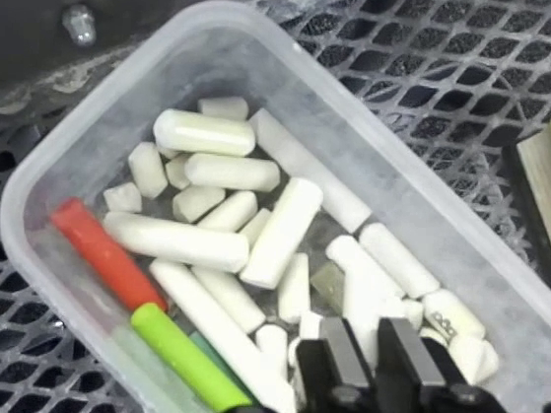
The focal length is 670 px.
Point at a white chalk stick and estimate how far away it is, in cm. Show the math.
Location: (150, 237)
Opposite edges: (104, 228), (247, 255)
Apparent size = √((247 − 104)² + (255 − 228)²) = 146 px
Actual size ≈ 4.3 cm
Distance = focal length × actual size ÷ apparent size = 670 × 4.3 ÷ 146 = 19.7 cm
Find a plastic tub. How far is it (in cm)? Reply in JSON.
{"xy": [220, 52], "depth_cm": 18.1}
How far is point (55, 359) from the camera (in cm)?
21.1
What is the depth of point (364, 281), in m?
0.20
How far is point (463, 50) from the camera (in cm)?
21.9
